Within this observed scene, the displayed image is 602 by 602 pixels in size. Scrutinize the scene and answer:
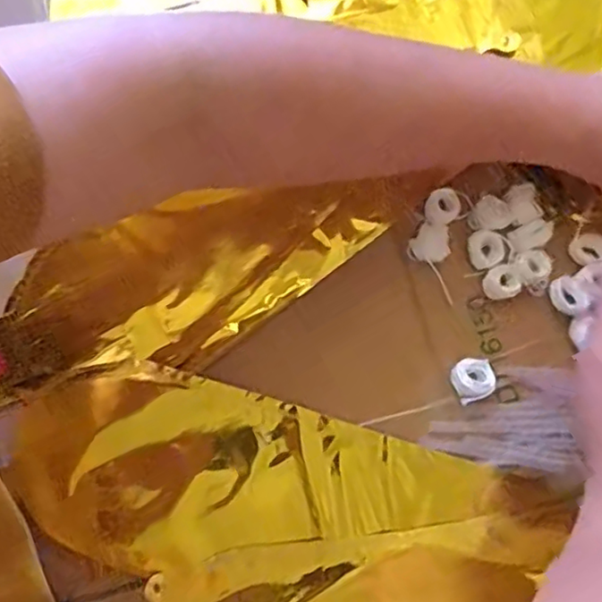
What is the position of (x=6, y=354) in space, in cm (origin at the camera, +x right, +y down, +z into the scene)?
(-16.9, 3.1, 33.1)

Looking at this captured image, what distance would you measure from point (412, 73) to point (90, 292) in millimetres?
214

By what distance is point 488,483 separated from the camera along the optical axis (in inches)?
13.33

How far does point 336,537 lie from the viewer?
33.5cm

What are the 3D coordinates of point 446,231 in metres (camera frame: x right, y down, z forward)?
(0.086, -0.042, 0.350)

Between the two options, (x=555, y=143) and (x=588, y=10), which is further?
(x=588, y=10)

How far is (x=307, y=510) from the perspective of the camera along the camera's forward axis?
33.9 cm

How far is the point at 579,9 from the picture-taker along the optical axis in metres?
0.381

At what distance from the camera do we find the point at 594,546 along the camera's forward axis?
0.896 feet

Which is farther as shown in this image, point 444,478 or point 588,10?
point 588,10

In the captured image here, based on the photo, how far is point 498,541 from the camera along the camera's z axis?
33.8 cm

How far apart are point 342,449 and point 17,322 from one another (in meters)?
0.199

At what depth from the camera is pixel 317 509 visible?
0.338 metres

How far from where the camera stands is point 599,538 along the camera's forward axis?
0.894 feet

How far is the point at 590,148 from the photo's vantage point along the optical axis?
32.0 centimetres

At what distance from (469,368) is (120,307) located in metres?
0.203

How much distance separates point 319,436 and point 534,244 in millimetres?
170

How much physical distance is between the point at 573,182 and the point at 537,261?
5.1cm

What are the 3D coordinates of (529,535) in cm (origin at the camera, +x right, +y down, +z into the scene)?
(12.4, 12.7, 33.8)

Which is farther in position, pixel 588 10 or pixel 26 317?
pixel 588 10

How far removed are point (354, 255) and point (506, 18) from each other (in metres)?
0.184
